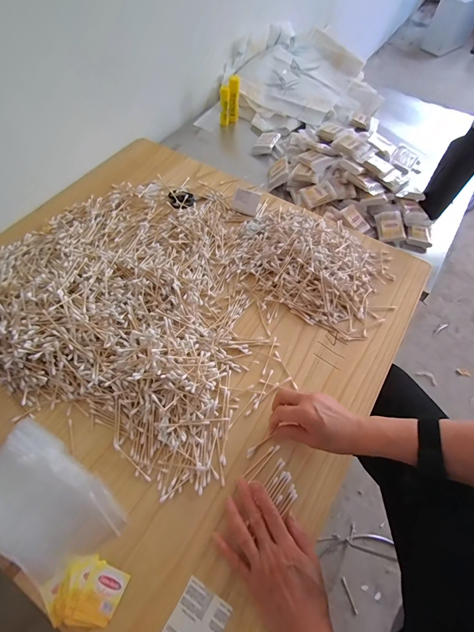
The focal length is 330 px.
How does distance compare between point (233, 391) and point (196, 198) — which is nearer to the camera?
point (233, 391)

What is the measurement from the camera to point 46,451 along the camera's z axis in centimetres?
41.9

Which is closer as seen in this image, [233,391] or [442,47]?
[233,391]

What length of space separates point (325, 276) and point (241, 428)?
0.29 m

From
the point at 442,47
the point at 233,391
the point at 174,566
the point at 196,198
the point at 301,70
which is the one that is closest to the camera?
the point at 174,566

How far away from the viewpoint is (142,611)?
37.3 cm

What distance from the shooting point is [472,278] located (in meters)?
1.21

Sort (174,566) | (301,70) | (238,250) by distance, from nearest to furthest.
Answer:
(174,566)
(238,250)
(301,70)

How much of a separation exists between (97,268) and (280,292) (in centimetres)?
32.0

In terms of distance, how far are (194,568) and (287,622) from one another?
0.12 meters

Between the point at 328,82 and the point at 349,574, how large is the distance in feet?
4.47

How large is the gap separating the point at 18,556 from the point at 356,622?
0.76 m

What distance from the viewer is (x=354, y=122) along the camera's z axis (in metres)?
0.93

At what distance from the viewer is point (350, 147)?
0.76m

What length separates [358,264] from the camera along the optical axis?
0.60 metres

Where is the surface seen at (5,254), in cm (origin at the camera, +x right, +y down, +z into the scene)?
(-42.6, -11.3, 60.0)

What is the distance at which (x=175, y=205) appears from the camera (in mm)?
693

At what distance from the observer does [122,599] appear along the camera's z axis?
1.236 feet

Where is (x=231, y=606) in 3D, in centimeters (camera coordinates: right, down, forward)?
(-0.7, 33.8, 37.8)

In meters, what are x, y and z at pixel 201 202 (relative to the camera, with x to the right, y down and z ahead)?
(-0.076, -0.247, 0.710)

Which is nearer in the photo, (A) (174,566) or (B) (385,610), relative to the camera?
(A) (174,566)

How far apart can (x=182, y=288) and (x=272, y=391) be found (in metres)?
0.23

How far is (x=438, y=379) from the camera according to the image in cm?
101.5
